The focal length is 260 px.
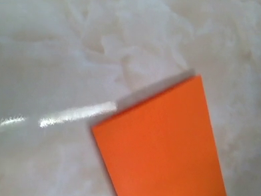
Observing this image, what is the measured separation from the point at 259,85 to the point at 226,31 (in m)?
0.067

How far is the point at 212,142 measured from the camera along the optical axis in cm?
20.9

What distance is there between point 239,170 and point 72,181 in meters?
0.159

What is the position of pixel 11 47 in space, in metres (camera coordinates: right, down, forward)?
(-0.057, -0.024, 0.125)

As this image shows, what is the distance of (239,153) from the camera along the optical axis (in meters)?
0.230

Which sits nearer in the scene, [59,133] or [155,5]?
[59,133]

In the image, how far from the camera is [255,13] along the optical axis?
251 mm

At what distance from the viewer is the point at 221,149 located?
215 mm

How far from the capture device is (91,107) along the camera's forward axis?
0.148 metres

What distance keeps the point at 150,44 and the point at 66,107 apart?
0.071 meters

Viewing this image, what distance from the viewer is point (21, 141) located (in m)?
0.125

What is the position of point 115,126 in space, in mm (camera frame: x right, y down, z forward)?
(-9, 17, 155)

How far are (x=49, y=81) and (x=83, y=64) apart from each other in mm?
22

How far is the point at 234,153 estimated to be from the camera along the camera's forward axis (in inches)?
8.91

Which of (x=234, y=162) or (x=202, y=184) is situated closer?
(x=202, y=184)

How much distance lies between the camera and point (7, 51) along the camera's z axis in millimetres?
123

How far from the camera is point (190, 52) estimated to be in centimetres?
19.7

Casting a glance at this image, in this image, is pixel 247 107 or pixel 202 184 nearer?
pixel 202 184

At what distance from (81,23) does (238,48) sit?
0.482 feet

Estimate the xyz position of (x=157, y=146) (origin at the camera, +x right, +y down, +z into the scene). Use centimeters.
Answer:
(1.8, 3.3, 17.5)

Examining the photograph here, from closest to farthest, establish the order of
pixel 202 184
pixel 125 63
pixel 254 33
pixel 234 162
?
pixel 125 63 < pixel 202 184 < pixel 234 162 < pixel 254 33

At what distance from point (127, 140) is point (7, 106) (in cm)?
7.2

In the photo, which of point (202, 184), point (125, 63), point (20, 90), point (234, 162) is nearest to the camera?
point (20, 90)
